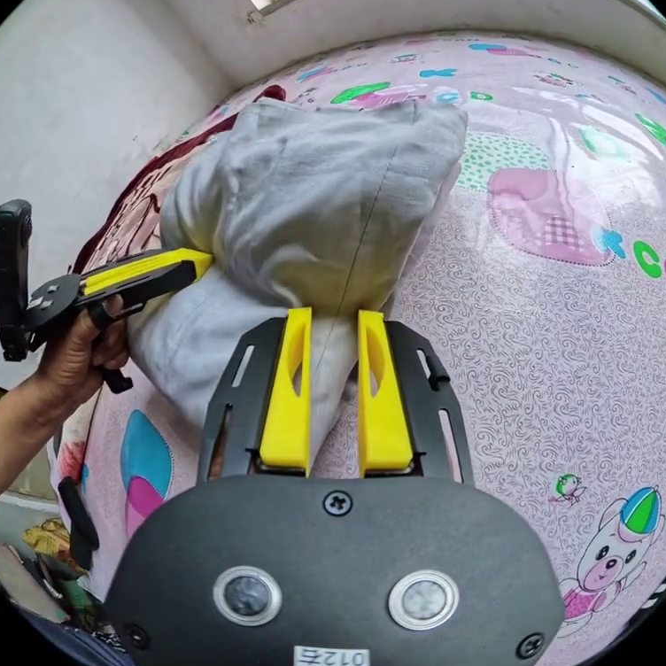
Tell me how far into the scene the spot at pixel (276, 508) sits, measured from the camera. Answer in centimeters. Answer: 4.6
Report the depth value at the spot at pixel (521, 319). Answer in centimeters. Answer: 16.8
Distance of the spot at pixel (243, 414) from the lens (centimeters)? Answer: 7.1
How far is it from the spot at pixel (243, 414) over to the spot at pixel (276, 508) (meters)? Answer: 0.032
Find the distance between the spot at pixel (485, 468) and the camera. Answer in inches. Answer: 5.7
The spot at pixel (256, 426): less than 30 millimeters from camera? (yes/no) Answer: No
